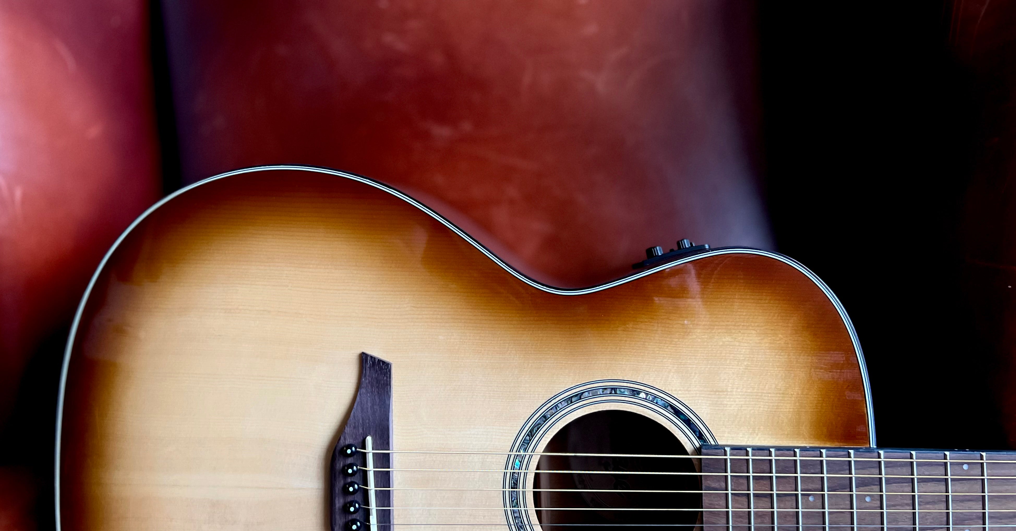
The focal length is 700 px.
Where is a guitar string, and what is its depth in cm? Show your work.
Pixel: (658, 472)
Edge pixels: (359, 467), (1014, 477)
Span in the image = √((1014 − 359)² + (477 − 467)²) = 655 px
Real span ≈ 37.0 cm
Distance from the camera = focal length × real span ÷ span in the image = 700 × 37.0 ÷ 655 = 39.5 cm
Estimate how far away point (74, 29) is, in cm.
45.9
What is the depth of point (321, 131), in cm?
49.8
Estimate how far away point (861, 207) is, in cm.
55.2
